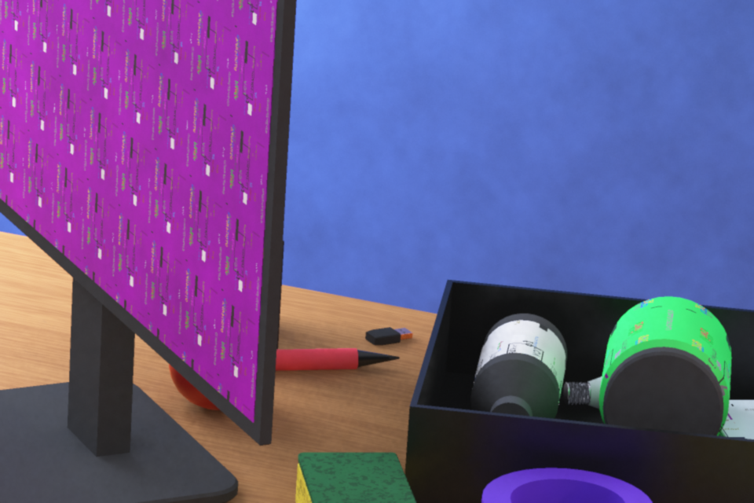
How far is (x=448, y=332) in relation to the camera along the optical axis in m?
2.488

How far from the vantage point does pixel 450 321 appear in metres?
2.494

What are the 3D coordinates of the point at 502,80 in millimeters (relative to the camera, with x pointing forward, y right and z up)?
(2918, 110, 150)

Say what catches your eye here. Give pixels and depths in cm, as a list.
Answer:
- plug (387, 335): 255.9 cm
- bottle (521, 368): 236.1 cm

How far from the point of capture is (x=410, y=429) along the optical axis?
224.9 centimetres

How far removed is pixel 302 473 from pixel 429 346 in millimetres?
170

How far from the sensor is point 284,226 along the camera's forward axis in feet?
9.959

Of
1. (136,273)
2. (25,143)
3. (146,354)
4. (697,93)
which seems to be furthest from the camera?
(697,93)

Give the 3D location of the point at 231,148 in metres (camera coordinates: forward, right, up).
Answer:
(2.013, -0.088, 0.062)

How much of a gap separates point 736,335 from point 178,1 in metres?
0.603

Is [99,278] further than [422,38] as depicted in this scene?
No

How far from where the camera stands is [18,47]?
91.66 inches

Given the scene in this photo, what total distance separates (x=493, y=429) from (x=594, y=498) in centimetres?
8.5

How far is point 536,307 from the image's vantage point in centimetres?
248.2

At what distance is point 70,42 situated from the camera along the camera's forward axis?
223.7cm

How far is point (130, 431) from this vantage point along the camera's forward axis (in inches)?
90.53

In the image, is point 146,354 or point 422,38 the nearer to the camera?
point 146,354

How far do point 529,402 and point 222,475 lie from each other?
23.0 centimetres
